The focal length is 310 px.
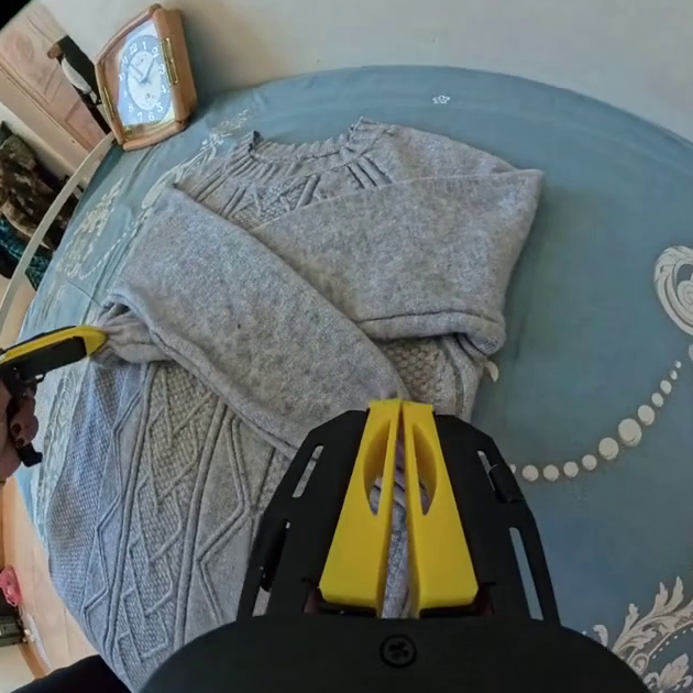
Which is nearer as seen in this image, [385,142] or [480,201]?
[480,201]

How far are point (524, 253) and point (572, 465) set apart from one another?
164 mm

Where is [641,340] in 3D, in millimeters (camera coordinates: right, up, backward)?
(212, 17, -159)

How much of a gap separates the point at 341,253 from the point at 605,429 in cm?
23.3

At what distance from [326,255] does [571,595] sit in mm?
307

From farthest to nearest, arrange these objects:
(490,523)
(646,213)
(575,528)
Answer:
(646,213) → (575,528) → (490,523)

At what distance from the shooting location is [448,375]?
0.185 meters

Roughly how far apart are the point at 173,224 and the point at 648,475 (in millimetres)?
544

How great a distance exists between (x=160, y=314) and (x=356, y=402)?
0.763ft

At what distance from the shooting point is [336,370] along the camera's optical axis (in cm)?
20.8

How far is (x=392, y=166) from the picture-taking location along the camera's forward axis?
267mm

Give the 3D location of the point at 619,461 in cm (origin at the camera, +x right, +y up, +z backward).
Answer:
(17.6, -6.7, -13.7)

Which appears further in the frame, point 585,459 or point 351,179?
point 351,179

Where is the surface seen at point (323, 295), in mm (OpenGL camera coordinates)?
(-18, 39, -239)

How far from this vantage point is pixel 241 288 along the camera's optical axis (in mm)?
270

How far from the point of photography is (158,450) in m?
0.246

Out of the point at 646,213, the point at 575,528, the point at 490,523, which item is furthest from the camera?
the point at 646,213

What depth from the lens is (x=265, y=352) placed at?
23.9 centimetres

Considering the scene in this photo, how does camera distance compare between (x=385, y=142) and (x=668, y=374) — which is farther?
(x=385, y=142)

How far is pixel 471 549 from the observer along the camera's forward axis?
0.181 ft

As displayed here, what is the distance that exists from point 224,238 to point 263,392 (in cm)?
17.3

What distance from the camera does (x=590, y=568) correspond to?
117 millimetres

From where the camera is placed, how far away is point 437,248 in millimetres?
214
